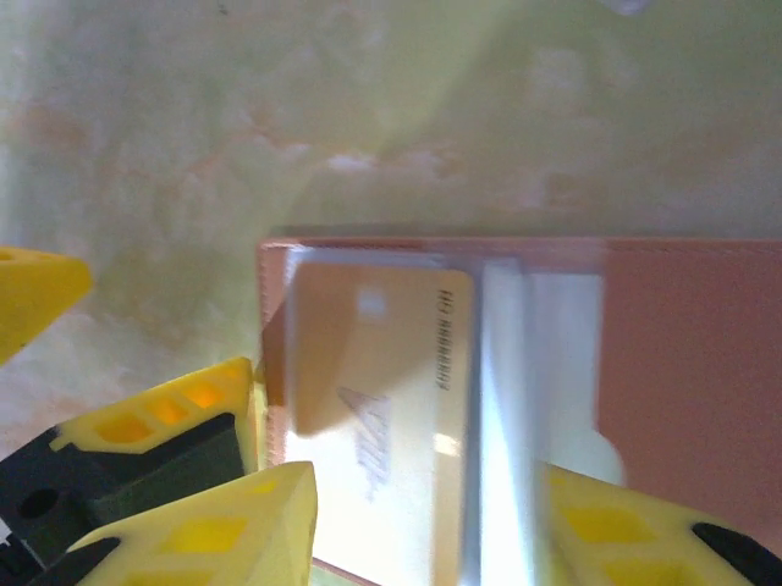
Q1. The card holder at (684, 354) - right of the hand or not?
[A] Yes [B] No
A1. A

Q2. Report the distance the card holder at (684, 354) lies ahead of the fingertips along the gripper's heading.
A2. 0.018 m

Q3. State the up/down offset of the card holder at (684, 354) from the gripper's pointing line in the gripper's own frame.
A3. 0.017 m up

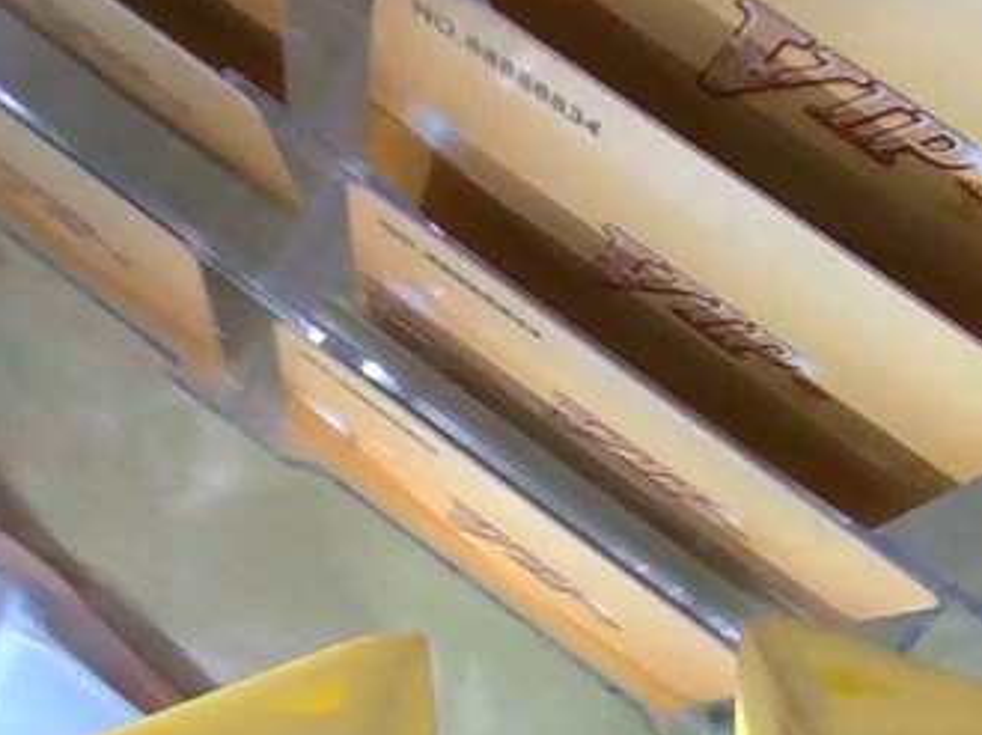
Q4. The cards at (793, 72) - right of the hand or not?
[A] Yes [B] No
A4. A

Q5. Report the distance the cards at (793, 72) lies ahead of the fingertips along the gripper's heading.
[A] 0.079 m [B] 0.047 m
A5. B

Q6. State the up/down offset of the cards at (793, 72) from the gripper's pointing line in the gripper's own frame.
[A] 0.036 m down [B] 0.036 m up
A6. B

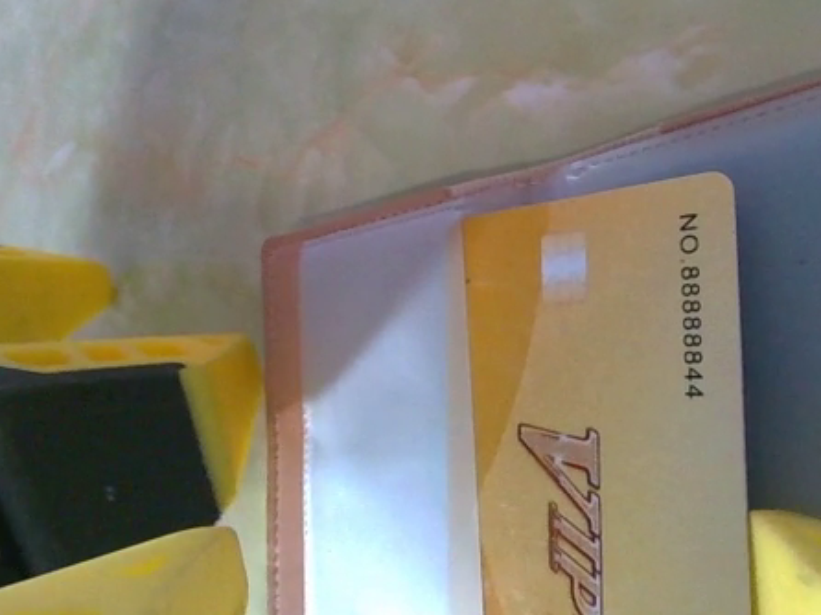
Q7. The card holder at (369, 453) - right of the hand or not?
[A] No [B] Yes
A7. A

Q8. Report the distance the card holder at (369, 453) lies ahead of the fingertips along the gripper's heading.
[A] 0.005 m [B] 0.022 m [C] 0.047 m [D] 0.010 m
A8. C

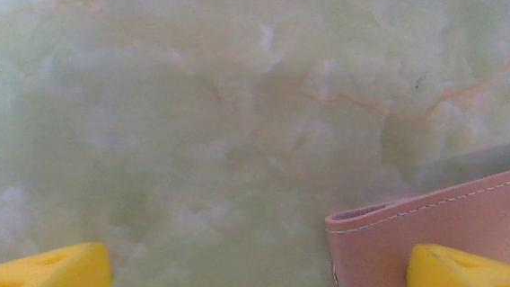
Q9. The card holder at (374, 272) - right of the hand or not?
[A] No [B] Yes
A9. B

